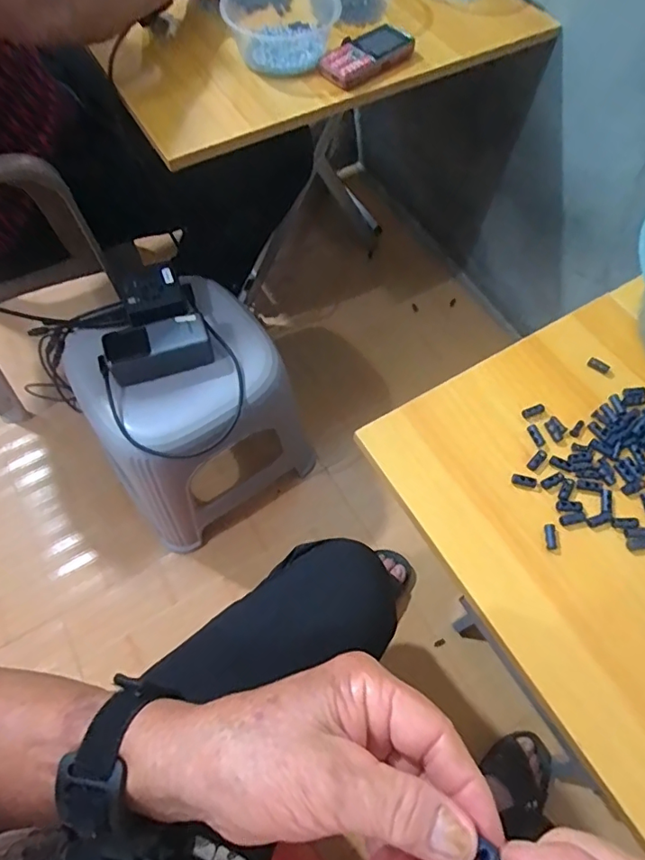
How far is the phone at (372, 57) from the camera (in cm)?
65.9
